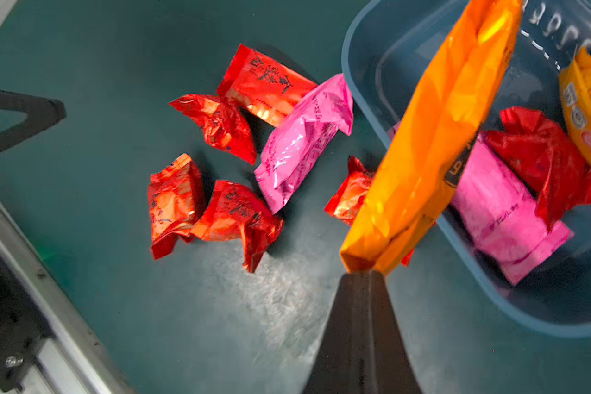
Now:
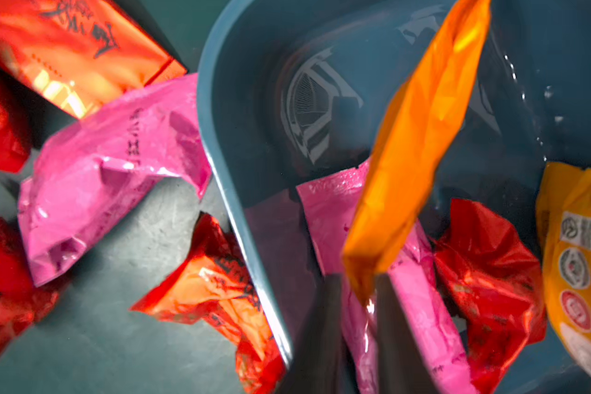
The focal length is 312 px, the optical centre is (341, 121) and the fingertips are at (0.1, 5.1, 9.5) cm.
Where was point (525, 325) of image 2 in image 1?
[550, 159]
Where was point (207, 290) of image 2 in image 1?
[361, 188]
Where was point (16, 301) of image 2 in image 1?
[268, 220]
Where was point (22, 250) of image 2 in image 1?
[263, 198]
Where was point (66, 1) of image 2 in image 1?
[267, 69]
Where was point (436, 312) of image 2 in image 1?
[502, 170]
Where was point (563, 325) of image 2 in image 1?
out of view
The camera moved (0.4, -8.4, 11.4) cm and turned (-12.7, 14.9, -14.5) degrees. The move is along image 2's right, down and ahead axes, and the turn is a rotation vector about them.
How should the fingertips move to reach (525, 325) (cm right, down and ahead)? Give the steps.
Match in image 1: (550, 159)
Lens distortion: small
Without the rotation = (550, 159) rotated by (12.7, -14.9, 14.5) degrees = (441, 125)
Disparity in y = 125 - 325 = -200 px
Pixels from centre = 125 - 121 = 4 px
Depth = (focal length * move down - pixels from centre * move ahead) / disparity = (312 * (-8.4) - 4 * 11.4) / (-200) = (-2620.8 - 45.6) / (-200) = -2666.4 / (-200) = 13.3 cm
Right of the camera ≈ 7.9 cm
Down from the camera ≈ 8.1 cm
From the fingertips = (right, down, depth) - fingertips = (7.9, 8.1, 13.3) - (0.1, 5.1, 9.5) = (7.8, 3.0, 3.8) cm
Between the fingers? no
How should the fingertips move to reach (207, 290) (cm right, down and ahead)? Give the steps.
Match in image 1: (361, 188)
Lens distortion: small
Without the rotation = (361, 188) rotated by (12.7, -14.9, 14.5) degrees = (271, 111)
Disparity in y = 111 - 290 = -179 px
Pixels from centre = 111 - 121 = -10 px
Depth = (focal length * move down - pixels from centre * move ahead) / disparity = (312 * (-8.4) - (-10) * 11.4) / (-179) = (-2620.8 - (-114)) / (-179) = -2506.8 / (-179) = 14.0 cm
Right of the camera ≈ -6.0 cm
Down from the camera ≈ 7.1 cm
From the fingertips = (right, down, depth) - fingertips = (-6.0, 7.1, 14.0) - (0.1, 5.1, 9.5) = (-6.1, 2.0, 4.5) cm
Between the fingers? no
